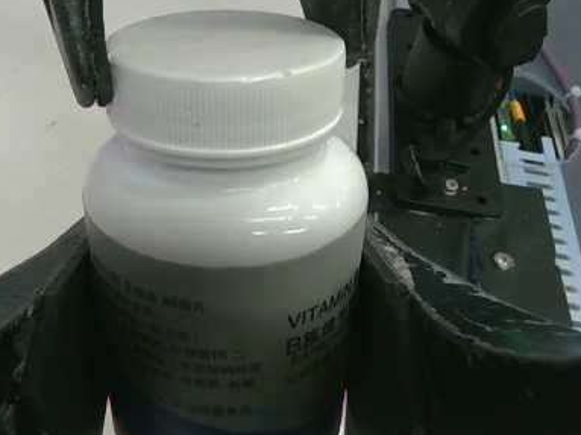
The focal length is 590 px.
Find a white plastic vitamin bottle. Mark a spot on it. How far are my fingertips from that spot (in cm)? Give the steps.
Where the fingertips would meet: pixel (227, 213), depth ≈ 14.9 cm
White plastic vitamin bottle: pixel (225, 197), depth ≈ 8.3 cm
Forward = object depth - fingertip depth = 8.3 - 14.9 = -6.6 cm
Right of the fingertips ≈ 0.1 cm
Down from the fingertips ≈ -1.1 cm
Distance = sqrt(forward^2 + right^2 + down^2) = sqrt((-6.6)^2 + 0.1^2 + (-1.1)^2) = 6.7 cm
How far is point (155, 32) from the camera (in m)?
0.095
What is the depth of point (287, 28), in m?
0.098
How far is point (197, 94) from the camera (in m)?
0.079
